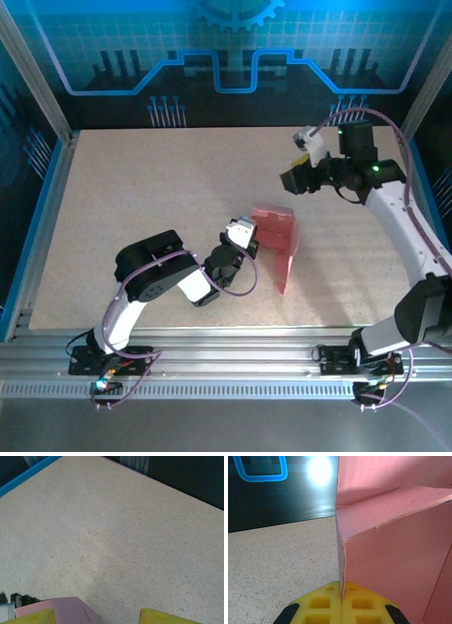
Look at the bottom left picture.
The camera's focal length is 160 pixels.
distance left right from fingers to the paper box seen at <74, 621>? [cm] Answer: Left 2.4 cm
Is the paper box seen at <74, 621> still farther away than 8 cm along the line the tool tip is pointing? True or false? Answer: False
